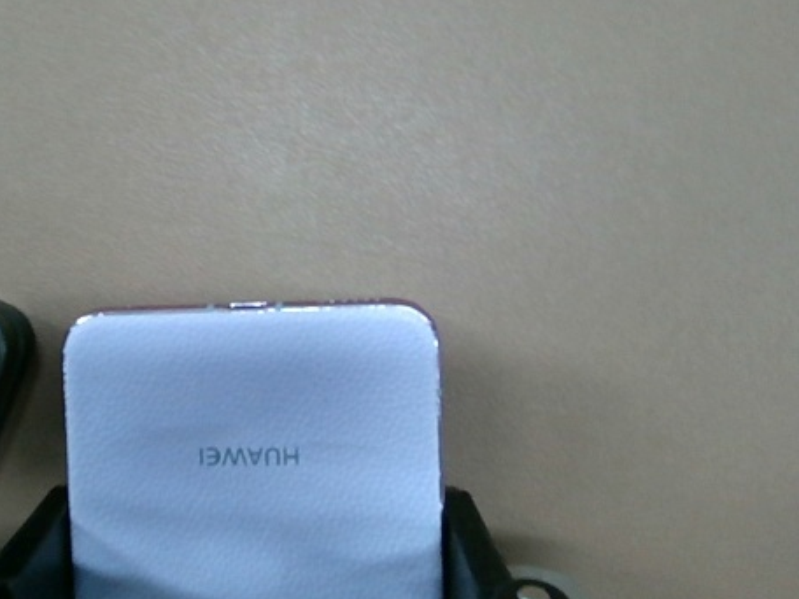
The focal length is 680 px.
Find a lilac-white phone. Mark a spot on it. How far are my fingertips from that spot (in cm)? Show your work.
Where the fingertips would meet: pixel (260, 513), depth ≈ 16.4 cm
Lilac-white phone: pixel (256, 466), depth ≈ 12.4 cm
Forward = object depth - fingertip depth = 12.4 - 16.4 = -4.0 cm
Right of the fingertips ≈ 0.2 cm
Down from the fingertips ≈ -2.4 cm
Straight-line distance = √(forward² + right² + down²) = √((-4.0)² + 0.2² + (-2.4)²) = 4.7 cm
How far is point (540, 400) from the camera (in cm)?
14.7
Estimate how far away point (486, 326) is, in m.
0.147
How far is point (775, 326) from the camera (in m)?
0.148
